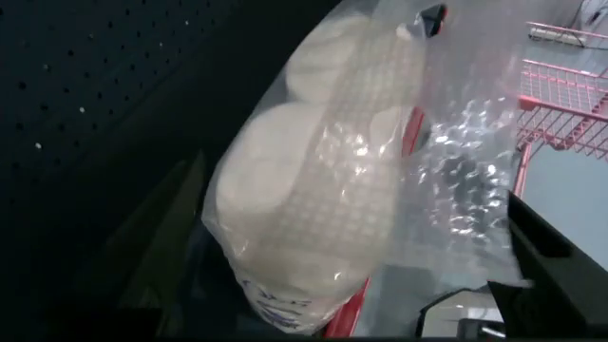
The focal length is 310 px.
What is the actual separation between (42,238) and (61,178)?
0.207 feet

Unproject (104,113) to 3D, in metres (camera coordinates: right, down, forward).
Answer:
(-0.224, -0.070, 0.348)

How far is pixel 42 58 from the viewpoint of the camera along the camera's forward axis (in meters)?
0.289

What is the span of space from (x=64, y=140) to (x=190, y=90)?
15.3cm

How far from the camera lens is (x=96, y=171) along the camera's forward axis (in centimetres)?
32.7

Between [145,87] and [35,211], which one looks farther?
[145,87]

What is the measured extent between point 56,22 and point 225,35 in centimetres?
21.8

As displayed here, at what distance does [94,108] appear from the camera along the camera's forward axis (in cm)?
33.6

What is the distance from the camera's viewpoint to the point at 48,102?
300 mm

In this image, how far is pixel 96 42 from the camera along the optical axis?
1.071 ft

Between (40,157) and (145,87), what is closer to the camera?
(40,157)

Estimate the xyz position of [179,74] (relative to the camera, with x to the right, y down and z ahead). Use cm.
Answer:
(-16.9, -13.6, 41.7)

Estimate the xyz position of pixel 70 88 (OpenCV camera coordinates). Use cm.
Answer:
(-23.8, -8.9, 31.4)

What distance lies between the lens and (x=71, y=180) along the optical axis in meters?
0.322

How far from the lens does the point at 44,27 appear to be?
28.4cm

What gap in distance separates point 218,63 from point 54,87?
196 mm

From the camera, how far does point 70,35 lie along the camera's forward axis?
0.998ft

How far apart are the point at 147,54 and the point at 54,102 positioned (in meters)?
0.122

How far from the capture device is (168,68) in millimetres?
408

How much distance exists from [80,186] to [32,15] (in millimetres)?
160
